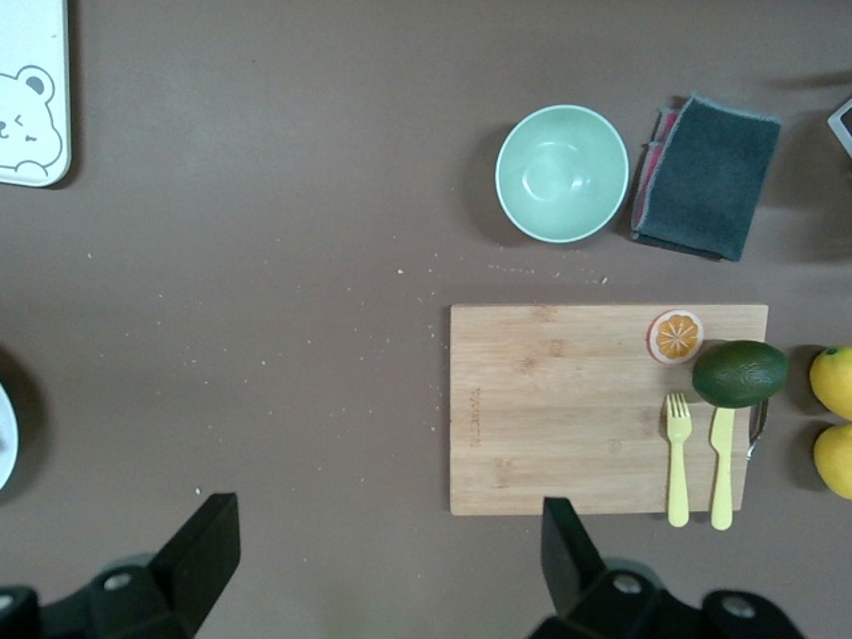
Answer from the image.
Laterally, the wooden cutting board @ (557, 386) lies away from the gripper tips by 149 millimetres to the right.
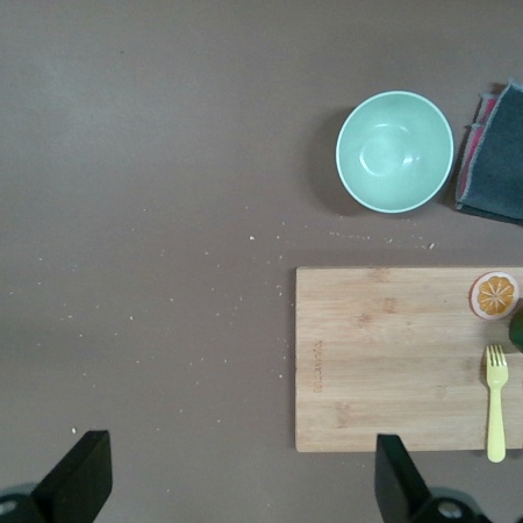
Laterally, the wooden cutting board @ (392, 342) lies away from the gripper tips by 152 millimetres to the right.
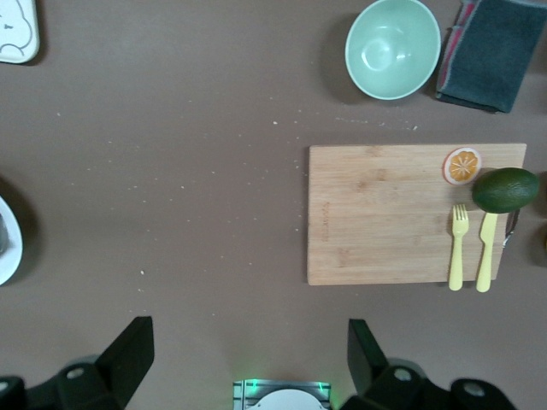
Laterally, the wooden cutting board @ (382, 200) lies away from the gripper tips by 182 millimetres to the right.
